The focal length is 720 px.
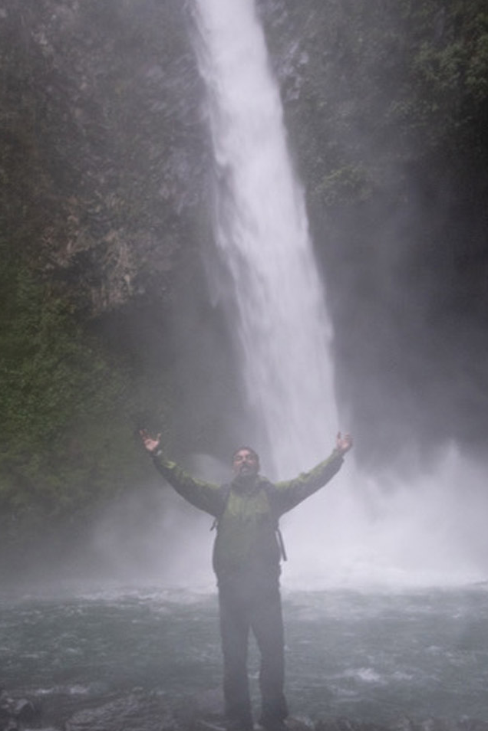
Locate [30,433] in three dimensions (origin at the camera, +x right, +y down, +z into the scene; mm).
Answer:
(-4682, 1490, 15732)

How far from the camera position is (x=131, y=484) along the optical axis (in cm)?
1614

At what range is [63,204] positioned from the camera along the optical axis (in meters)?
18.6

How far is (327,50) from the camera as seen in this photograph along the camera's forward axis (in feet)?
57.2

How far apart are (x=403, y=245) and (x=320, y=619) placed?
31.9 ft

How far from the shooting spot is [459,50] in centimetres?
1438

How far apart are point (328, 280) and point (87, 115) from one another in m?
7.83

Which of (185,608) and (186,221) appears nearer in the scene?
(185,608)

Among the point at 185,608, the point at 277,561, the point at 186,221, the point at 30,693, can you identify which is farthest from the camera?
the point at 186,221

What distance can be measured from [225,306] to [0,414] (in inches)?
237

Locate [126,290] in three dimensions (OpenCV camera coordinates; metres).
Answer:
(-2.93, -1.87, 18.05)

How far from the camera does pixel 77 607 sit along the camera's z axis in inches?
466

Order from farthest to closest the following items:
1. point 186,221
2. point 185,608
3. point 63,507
point 186,221
point 63,507
point 185,608

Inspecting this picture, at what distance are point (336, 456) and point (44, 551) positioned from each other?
10136mm

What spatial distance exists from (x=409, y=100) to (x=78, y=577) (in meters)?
12.2

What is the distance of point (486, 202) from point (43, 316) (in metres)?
10.5

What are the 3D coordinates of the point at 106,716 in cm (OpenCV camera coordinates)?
(-123, 314, 637)

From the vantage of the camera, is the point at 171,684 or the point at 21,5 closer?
the point at 171,684

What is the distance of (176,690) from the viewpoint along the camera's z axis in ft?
24.8

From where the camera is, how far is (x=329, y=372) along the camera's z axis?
1792 cm

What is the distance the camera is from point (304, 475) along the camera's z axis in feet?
20.2

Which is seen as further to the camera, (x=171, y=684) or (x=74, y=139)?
(x=74, y=139)

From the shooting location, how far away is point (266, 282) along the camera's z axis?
17.7 m
